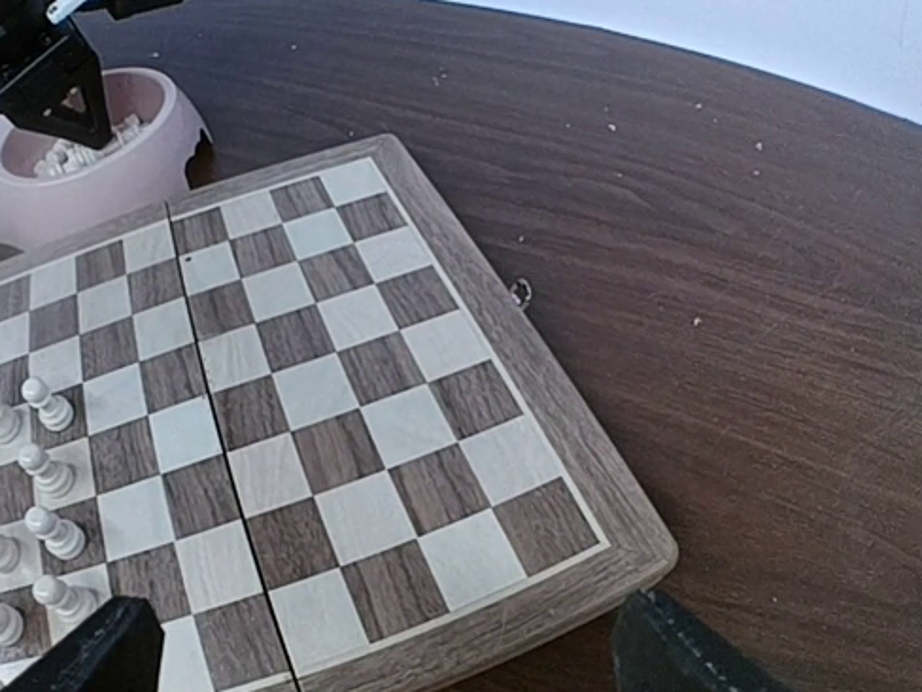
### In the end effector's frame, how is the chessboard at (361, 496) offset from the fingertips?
8 millimetres left; 76 millimetres down; 121 millimetres forward.

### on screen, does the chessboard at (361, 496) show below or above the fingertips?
Above.

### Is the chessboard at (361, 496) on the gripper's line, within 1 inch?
No.

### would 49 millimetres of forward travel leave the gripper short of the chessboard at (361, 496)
Yes.

